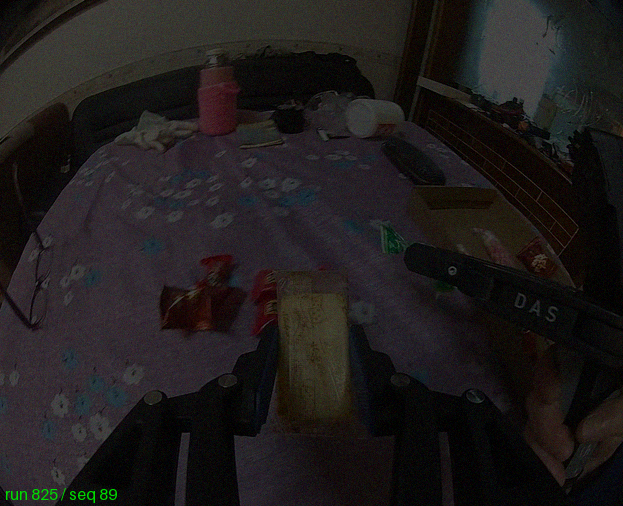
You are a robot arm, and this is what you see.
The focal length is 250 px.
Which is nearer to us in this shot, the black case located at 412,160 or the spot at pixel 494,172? The black case located at 412,160 is nearer.
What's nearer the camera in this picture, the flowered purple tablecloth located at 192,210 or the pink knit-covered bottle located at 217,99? The flowered purple tablecloth, I think.
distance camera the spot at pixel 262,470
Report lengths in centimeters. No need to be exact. Somewhere near 12 cm.
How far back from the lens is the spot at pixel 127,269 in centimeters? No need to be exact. It's 22 cm away.
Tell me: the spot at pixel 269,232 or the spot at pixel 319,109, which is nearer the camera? The spot at pixel 269,232.
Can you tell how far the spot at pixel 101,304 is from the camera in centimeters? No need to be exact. Roughly 18 cm from the viewpoint.
